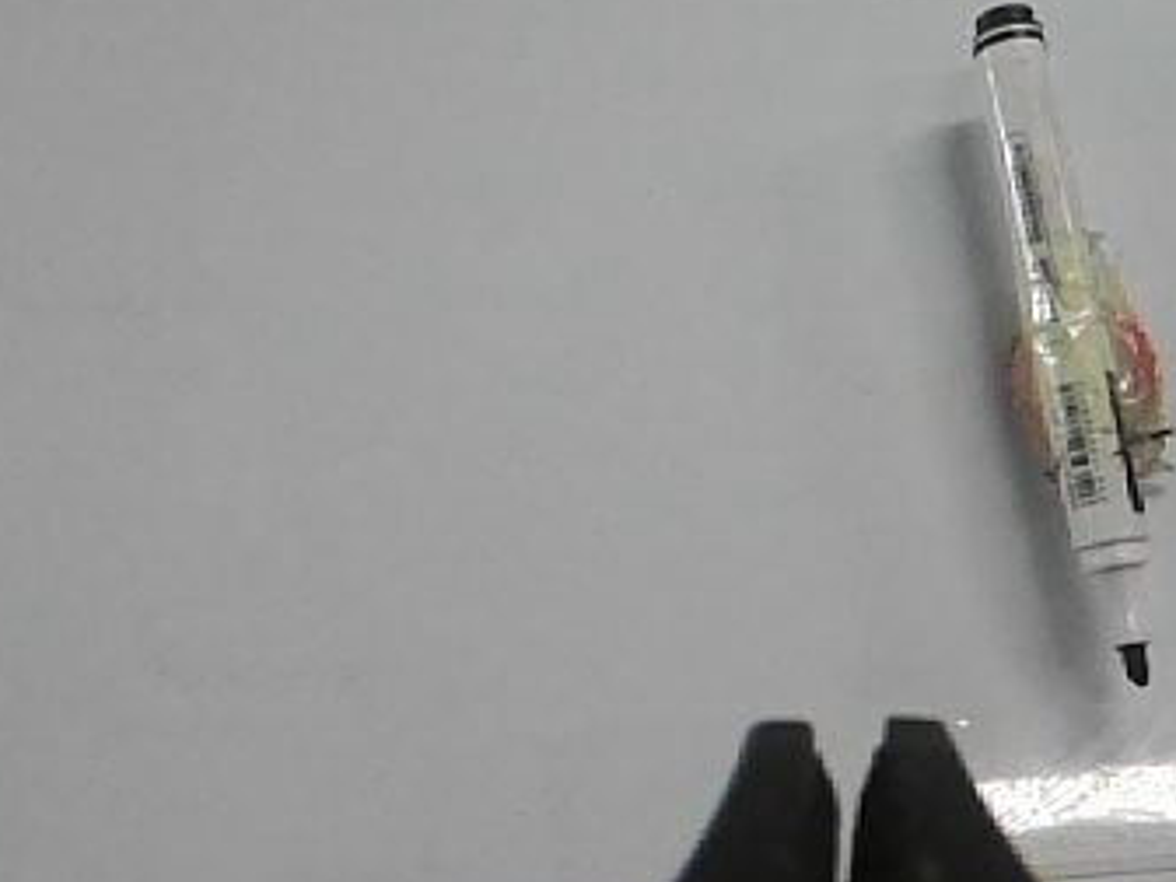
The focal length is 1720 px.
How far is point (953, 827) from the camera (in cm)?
9.8
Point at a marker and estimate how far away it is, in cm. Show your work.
Location: (1097, 379)
Opposite edges: (977, 24), (1147, 561)
Size in pixels = √((1147 - 977)² + (561 - 24)²) = 563 px
Physical size ≈ 11.3 cm
Distance = focal length × physical size / size in pixels = 1720 × 11.3 / 563 = 34.5 cm
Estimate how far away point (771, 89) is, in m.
0.376
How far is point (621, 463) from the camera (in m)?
0.348
